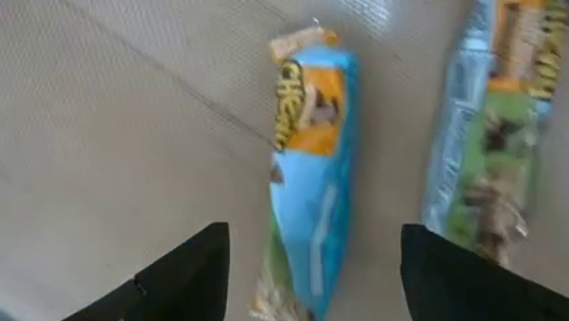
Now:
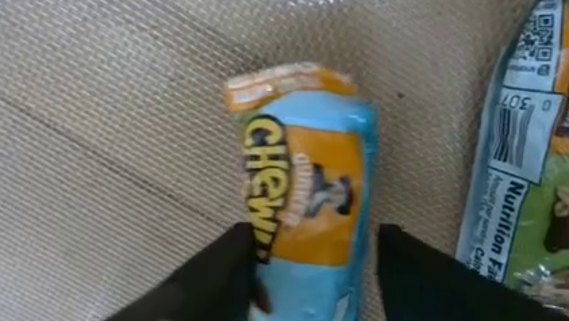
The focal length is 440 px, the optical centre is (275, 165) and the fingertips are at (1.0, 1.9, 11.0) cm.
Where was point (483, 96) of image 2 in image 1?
[450, 58]
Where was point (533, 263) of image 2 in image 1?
[474, 164]
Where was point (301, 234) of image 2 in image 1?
[304, 135]
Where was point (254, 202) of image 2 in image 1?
[280, 117]
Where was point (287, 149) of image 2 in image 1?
[302, 82]
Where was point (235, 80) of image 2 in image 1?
[276, 40]
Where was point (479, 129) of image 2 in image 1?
[446, 79]
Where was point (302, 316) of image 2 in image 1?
[300, 189]
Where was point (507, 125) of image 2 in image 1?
[461, 74]
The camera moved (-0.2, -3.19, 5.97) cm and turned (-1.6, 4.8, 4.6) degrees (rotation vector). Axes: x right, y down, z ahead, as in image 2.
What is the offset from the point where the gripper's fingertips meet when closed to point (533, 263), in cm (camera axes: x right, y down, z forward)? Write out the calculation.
Same point in image 1: (474, 164)
Lens distortion: small
Corrected for the turn = (474, 164) rotated by (1.6, -4.8, -4.6) degrees = (430, 138)
Disparity in y = 138 − 263 = -125 px
Pixels from centre = 138 − 165 = -27 px
Depth = (focal length × move down − pixels from centre × move ahead) ÷ disparity = (440 × (-3.19) − (-27) × 5.97) ÷ (-125) = (-1403.6 − (-161.19)) ÷ (-125) = -1242.41 ÷ (-125) = 9.9 cm
Right of the camera = (x − centre x) × depth ÷ focal length = (533 − 275) × 9.9 ÷ 440 = 5.8 cm
Down from the camera = (y − centre y) × depth ÷ focal length = (263 − 165) × 9.9 ÷ 440 = 2.2 cm
From the fingertips = (right, down, depth) − fingertips = (5.8, 2.2, 9.9) − (1.0, 1.9, 11.0) = (4.8, 0.3, -1.1) cm
If I closed now, would that point be between the fingertips? maybe
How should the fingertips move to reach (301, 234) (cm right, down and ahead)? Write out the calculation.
Same point in image 1: (304, 135)
Lens distortion: small
Corrected for the turn = (304, 135) rotated by (1.6, -4.8, -4.6) degrees = (264, 122)
Disparity in y = 122 − 234 = -112 px
Pixels from centre = 122 − 165 = -43 px
Depth = (focal length × move down − pixels from centre × move ahead) ÷ disparity = (440 × (-3.19) − (-43) × 5.97) ÷ (-112) = (-1403.6 − (-256.71)) ÷ (-112) = -1146.89 ÷ (-112) = 10.2 cm
Right of the camera = (x − centre x) × depth ÷ focal length = (301 − 275) × 10.2 ÷ 440 = 0.6 cm
Down from the camera = (y − centre y) × depth ÷ focal length = (234 − 165) × 10.2 ÷ 440 = 1.6 cm
From the fingertips = (right, down, depth) − fingertips = (0.6, 1.6, 10.2) − (1.0, 1.9, 11.0) = (-0.4, -0.3, -0.8) cm
If I closed now, would that point be between the fingertips? yes
